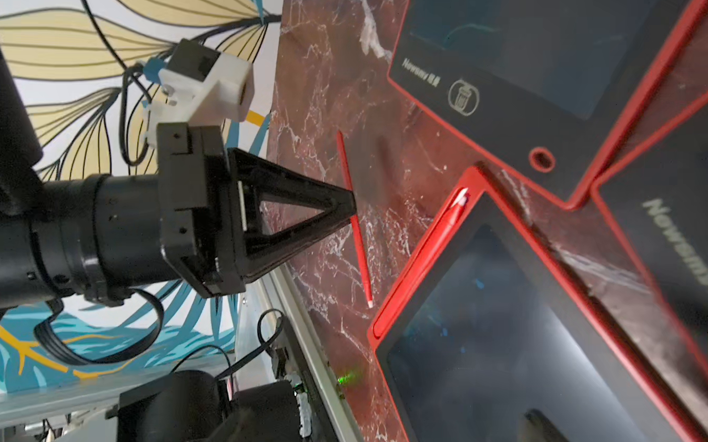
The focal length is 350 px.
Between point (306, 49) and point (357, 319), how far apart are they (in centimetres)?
25.0

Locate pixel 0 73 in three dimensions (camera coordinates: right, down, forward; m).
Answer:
(-0.142, -0.055, 0.156)

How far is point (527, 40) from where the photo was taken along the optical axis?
13.5 cm

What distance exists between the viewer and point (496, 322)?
151 millimetres

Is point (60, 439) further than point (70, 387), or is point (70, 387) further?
point (70, 387)

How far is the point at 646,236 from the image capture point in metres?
0.100

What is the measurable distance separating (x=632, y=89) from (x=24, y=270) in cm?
24.8

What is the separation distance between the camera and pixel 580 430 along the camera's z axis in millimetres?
118

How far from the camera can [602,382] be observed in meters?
0.112

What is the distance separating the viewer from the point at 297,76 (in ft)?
1.248

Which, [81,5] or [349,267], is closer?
[349,267]

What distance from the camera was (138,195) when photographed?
0.612 ft

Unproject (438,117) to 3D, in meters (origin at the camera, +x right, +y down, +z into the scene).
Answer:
(0.044, -0.050, 0.180)

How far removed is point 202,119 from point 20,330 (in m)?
0.513

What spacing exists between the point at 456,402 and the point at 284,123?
1.122ft

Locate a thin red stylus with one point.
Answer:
(355, 222)

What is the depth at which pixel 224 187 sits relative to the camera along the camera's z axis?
191 mm
